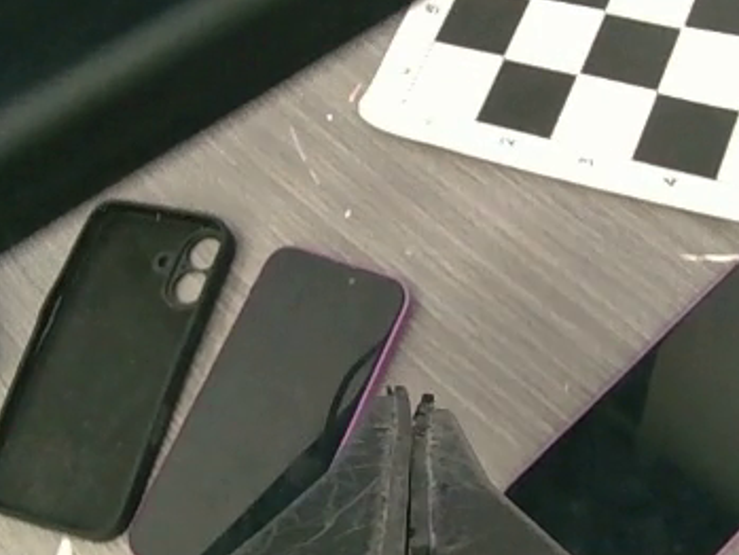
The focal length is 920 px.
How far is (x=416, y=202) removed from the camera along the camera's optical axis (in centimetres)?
41.2

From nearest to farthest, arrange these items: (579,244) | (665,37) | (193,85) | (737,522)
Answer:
(193,85) < (737,522) < (579,244) < (665,37)

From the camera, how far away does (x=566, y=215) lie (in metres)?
0.390

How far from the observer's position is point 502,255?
38.9 cm

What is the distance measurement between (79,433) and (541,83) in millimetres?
257

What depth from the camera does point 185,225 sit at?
433mm

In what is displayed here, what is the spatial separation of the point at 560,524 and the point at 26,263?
286 mm

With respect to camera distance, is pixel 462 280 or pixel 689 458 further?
pixel 462 280

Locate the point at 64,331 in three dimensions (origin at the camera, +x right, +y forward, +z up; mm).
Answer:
(-137, 423, -25)

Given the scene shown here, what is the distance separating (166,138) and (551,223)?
1.104ft

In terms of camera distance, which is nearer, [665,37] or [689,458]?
[689,458]

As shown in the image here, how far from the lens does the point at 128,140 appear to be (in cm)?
6.5

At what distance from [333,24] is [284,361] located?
0.325 m

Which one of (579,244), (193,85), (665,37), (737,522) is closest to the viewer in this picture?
(193,85)

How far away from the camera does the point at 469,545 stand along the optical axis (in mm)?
86

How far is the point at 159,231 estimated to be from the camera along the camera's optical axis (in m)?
0.434

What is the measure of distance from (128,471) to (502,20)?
0.269 metres

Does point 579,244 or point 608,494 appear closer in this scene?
point 608,494

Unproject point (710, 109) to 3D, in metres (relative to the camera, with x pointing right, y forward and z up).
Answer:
(0.148, 0.392, 0.073)

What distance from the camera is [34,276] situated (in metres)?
0.451

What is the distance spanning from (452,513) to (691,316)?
0.919 ft

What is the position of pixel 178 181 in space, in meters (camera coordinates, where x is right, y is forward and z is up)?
(-0.092, 0.454, 0.046)

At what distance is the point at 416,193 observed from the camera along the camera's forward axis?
414 mm
